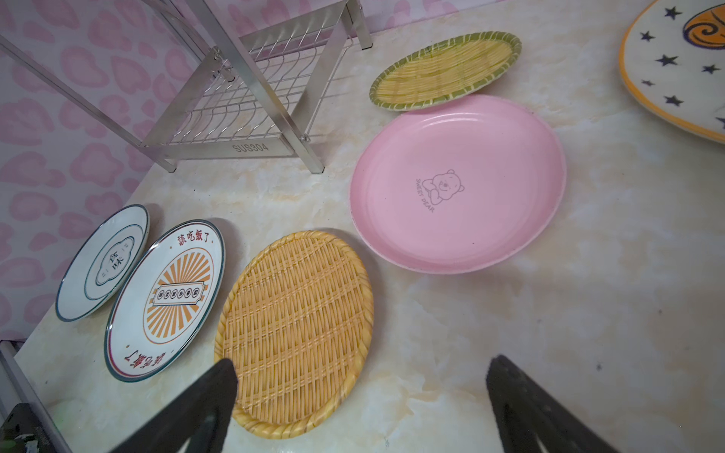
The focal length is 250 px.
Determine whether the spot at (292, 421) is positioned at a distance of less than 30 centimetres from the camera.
Yes.
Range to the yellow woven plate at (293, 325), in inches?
10.2 inches.
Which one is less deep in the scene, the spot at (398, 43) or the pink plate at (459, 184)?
The pink plate at (459, 184).
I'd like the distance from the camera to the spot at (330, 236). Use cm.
27.3 centimetres.
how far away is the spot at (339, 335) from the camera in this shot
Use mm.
233 millimetres.
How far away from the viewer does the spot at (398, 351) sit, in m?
0.221 metres.
